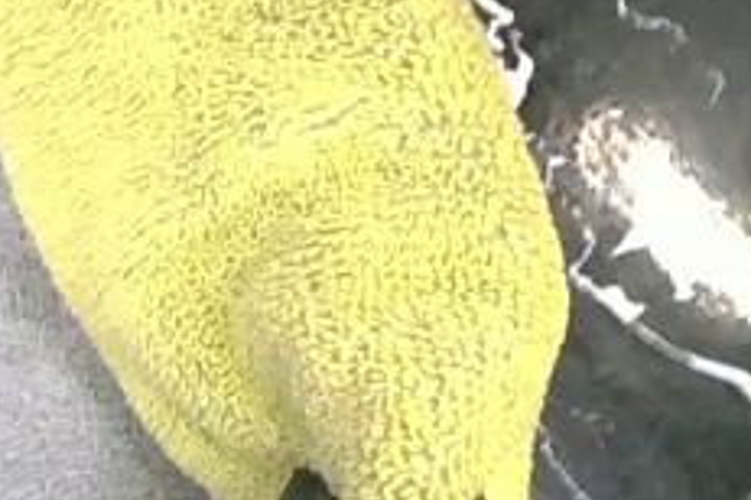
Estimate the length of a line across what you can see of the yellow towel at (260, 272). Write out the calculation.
Physical span: about 5.7 cm
Edges: (90, 331), (539, 178)
Span in the image = sqrt((539 - 90)^2 + (331 - 178)^2) = 474 px
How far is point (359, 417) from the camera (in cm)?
12.2
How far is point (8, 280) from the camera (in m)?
0.195
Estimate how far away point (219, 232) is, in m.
0.138
